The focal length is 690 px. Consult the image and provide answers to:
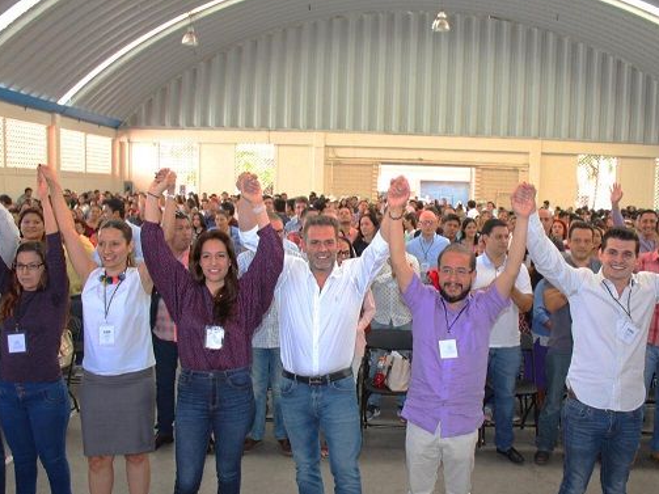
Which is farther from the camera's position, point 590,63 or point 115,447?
point 590,63

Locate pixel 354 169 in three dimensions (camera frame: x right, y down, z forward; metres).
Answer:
(0.85, -2.62, 23.46)

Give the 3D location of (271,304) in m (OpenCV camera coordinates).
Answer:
(-0.32, 0.32, 3.80)

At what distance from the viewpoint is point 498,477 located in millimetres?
4934

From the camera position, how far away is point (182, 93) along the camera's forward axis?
23.8 meters

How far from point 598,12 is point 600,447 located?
62.4 feet

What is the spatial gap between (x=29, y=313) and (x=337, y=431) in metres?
1.72

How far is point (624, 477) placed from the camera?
3.41 meters

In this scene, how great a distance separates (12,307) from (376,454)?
295 centimetres

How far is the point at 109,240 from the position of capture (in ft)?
11.6

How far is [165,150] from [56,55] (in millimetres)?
7504

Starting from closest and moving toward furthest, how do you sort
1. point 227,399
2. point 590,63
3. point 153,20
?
1. point 227,399
2. point 153,20
3. point 590,63

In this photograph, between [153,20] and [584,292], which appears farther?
[153,20]

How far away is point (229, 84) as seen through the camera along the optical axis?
930 inches

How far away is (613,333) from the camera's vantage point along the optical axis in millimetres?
3382

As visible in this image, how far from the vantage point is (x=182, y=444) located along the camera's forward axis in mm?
3360

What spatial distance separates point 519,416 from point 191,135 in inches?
761

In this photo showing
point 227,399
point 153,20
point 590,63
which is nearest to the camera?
point 227,399

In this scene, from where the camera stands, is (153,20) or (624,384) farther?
(153,20)

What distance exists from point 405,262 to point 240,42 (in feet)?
69.5

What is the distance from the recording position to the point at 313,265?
3.59 m

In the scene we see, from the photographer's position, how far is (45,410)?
3619mm

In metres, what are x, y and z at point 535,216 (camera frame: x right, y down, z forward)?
(1.01, -0.15, 3.38)
